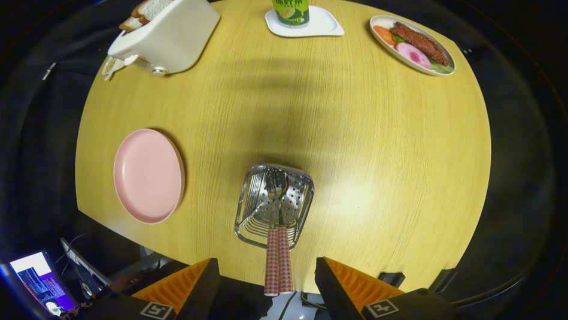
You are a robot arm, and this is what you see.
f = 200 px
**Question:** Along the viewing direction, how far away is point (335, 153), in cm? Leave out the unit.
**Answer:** 29.4

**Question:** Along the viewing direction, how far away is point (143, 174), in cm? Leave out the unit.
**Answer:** 33.5

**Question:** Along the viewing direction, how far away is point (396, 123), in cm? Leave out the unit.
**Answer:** 28.2

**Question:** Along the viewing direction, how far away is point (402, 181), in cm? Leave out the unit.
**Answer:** 27.8

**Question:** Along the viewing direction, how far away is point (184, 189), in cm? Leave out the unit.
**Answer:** 32.2

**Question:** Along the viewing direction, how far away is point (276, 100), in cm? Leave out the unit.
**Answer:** 30.8

